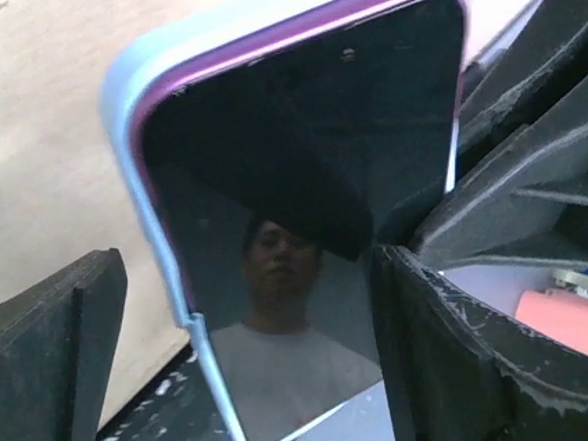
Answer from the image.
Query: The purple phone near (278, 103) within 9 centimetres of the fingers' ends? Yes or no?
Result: yes
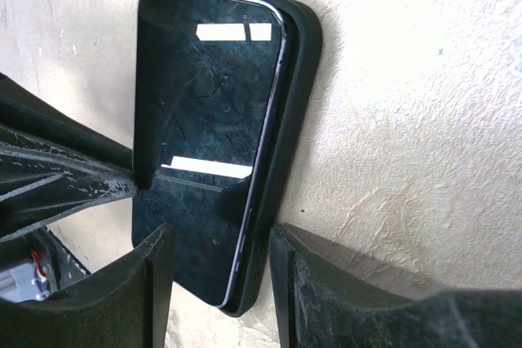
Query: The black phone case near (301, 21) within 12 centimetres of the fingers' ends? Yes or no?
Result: yes
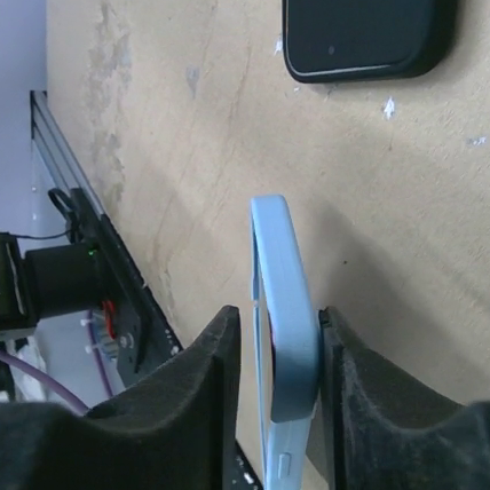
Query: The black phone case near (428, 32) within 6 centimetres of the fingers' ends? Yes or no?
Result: no
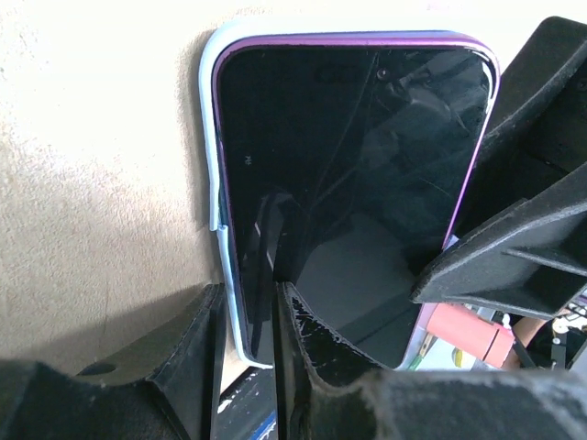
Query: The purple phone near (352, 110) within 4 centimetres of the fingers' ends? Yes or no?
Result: no
